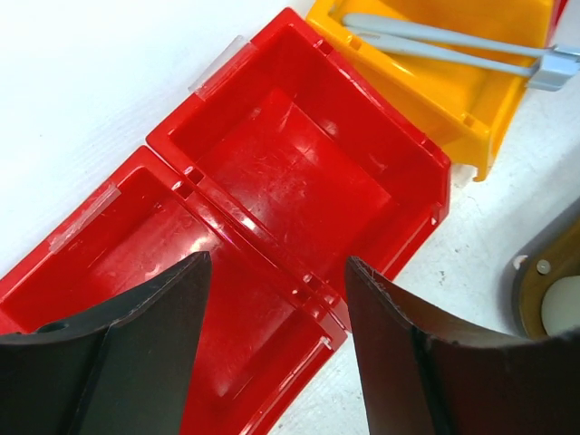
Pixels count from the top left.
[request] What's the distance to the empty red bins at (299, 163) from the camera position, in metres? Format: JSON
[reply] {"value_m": 0.286}
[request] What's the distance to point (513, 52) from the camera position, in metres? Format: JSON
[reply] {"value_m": 0.277}
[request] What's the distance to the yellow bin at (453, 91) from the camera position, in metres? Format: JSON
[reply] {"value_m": 0.311}
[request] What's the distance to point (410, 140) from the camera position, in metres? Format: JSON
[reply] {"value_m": 0.226}
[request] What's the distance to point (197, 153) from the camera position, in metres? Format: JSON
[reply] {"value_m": 0.255}
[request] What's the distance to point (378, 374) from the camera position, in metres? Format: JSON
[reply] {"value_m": 0.093}
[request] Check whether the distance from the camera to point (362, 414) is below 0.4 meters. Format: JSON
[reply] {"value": true}
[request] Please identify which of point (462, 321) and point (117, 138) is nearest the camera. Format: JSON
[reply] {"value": "point (462, 321)"}
